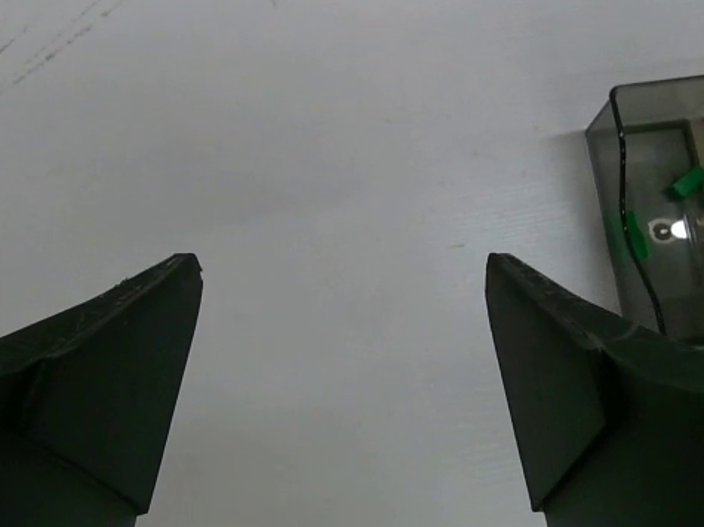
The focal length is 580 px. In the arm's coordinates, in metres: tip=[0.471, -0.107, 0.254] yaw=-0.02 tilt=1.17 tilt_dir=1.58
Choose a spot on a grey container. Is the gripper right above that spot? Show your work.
Grey container: pixel (669, 209)
Where the gripper would land: (379, 327)
Error right in the picture ≈ 0.192 m
Error up in the picture ≈ 0.072 m
Picture right, in the arm's axes = (cos(yaw), sin(yaw)) = (cos(-0.02), sin(-0.02)) = (1.000, -0.020)
Picture up, in the arm's axes = (-sin(yaw), cos(yaw)) = (0.020, 1.000)
Move = error right × picture right + error up × picture up = 0.192 × (1.000, -0.020) + 0.072 × (0.020, 1.000) = (0.193, 0.068) m
New position = tip + move = (0.471, -0.107) + (0.193, 0.068) = (0.664, -0.039) m
Length of the move = √(0.193² + 0.068²) = 0.205 m
Lined up (within 0.02 m)? 0.205 ≥ 0.02, so no
